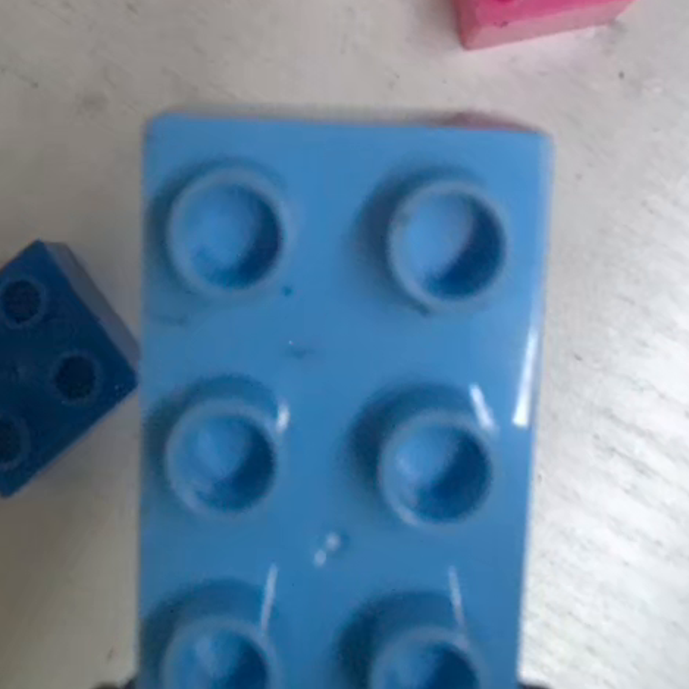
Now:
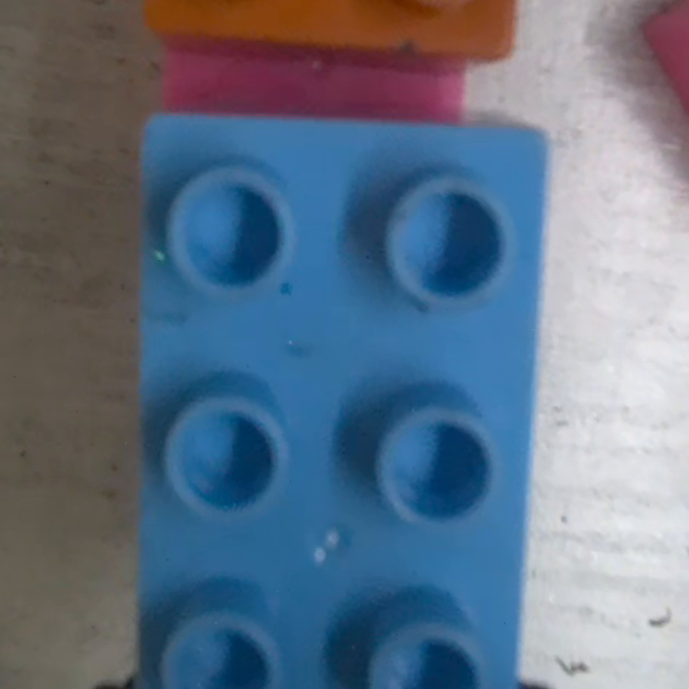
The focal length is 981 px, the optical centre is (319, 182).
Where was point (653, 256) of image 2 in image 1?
[390, 48]
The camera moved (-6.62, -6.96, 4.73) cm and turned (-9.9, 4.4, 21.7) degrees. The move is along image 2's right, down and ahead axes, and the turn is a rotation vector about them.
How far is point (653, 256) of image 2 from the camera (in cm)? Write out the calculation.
In image 1: (390, 48)
Lens distortion: small, but non-square pixels can throw off triangulation
Depth: about 14.5 cm
